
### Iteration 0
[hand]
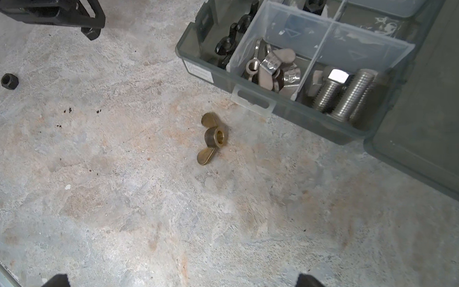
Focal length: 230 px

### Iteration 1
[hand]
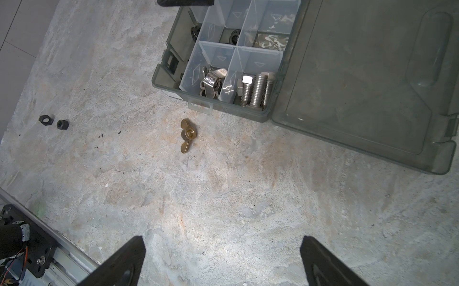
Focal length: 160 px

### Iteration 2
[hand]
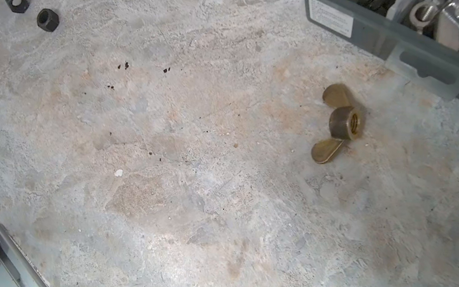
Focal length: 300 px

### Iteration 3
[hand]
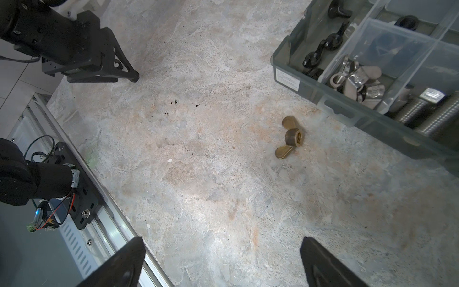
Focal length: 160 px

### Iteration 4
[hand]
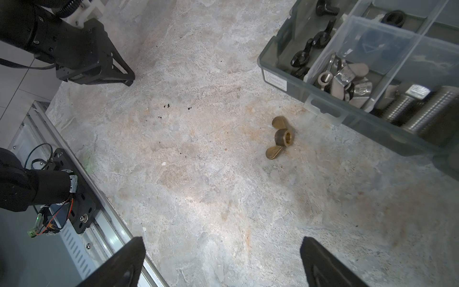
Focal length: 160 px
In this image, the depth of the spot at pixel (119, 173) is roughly 0.329 m.
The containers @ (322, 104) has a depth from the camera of 0.181 m.
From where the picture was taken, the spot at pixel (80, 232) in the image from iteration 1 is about 0.334 m away.
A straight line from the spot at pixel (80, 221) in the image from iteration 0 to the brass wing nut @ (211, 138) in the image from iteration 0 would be 0.195 m long.
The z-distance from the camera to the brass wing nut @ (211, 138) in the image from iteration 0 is 0.254 m.
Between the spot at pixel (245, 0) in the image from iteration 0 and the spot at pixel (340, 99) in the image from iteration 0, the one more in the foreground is the spot at pixel (340, 99) in the image from iteration 0.
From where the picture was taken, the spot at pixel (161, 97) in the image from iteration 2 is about 0.289 m away.
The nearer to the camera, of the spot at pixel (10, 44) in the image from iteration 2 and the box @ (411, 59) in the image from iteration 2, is the box @ (411, 59) in the image from iteration 2.
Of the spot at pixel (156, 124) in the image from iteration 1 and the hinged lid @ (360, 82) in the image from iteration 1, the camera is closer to the hinged lid @ (360, 82) in the image from iteration 1.
